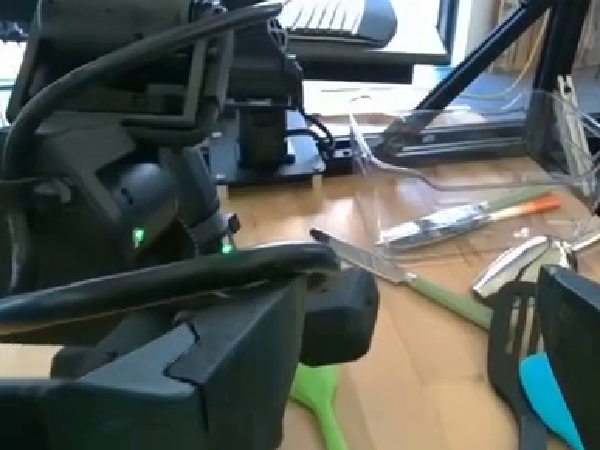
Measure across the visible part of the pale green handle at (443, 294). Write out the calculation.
Real span ≈ 8.0 cm
Opposite edges: (410, 276), (490, 320)
Apparent span = √((490 − 410)² + (320 − 276)²) = 91 px
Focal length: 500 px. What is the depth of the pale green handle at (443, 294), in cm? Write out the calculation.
Depth = focal length × real span / apparent span = 500 × 8.0 / 91 = 44.0 cm
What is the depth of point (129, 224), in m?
0.17
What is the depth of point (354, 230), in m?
0.52
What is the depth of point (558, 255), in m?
0.47
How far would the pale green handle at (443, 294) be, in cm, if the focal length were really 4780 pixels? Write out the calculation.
Depth = focal length × real span / apparent span = 4780 × 8.0 / 91 = 420.2 cm
